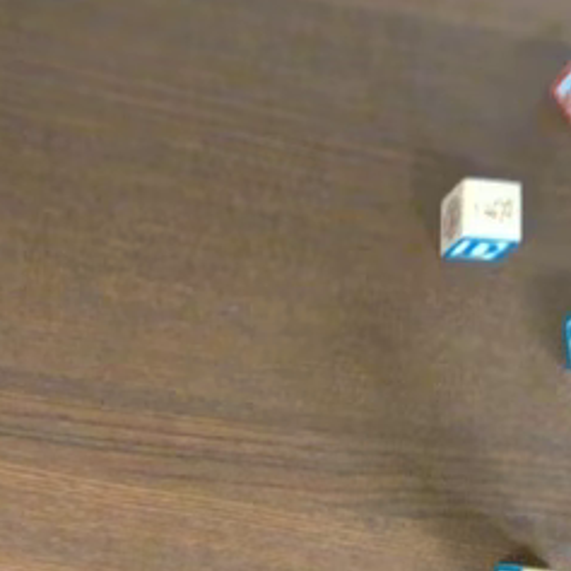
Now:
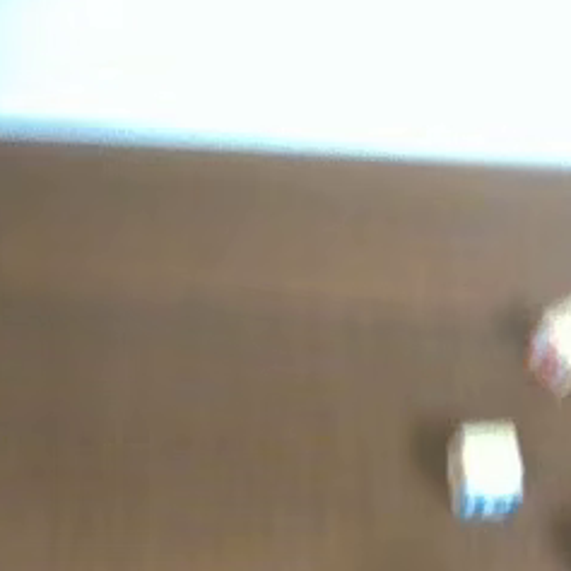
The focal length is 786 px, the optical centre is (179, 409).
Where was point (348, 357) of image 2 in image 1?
[354, 76]
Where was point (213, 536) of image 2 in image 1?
[181, 265]
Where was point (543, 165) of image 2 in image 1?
out of view
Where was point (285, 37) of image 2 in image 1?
out of view
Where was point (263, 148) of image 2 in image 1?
out of view
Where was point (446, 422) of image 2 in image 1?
[449, 165]
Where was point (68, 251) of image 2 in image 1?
out of view
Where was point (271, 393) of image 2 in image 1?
[261, 110]
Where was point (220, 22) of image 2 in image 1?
out of view
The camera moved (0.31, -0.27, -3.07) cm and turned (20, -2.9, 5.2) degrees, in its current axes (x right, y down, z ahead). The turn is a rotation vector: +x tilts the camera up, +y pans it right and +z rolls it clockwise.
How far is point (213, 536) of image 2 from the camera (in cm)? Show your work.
Same point in image 1: (181, 265)
Lens distortion: small
Without the rotation = (181, 265) rotated by (-20, 2.9, -5.2) degrees = (221, 540)
Parallax in x = 221 - 213 = 8 px, too small to triangulate
Estimated depth ≈ 43.5 cm
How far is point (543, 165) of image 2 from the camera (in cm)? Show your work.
Same point in image 1: out of view, so can't triangulate
Estimated depth ≈ 56.6 cm
